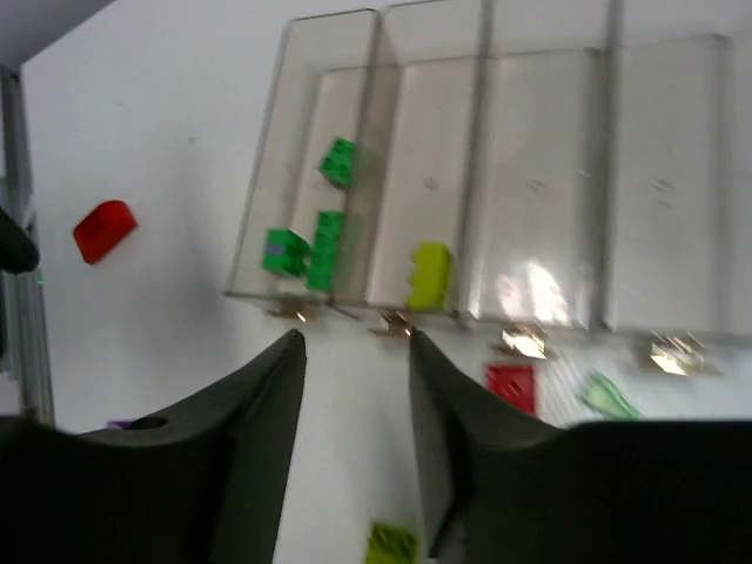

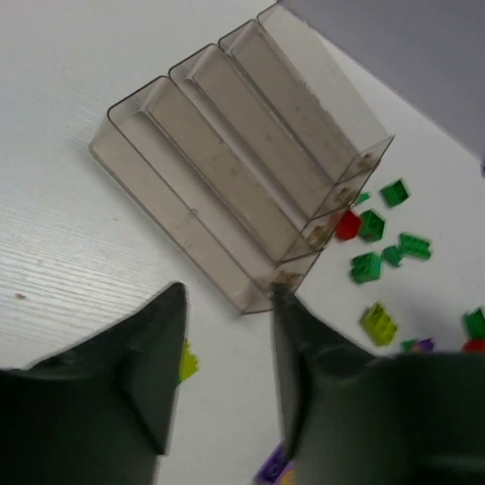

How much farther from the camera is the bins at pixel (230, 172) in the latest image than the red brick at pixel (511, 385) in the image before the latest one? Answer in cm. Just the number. 14.3
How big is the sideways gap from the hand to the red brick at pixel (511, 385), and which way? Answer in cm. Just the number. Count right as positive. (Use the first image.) 9.0
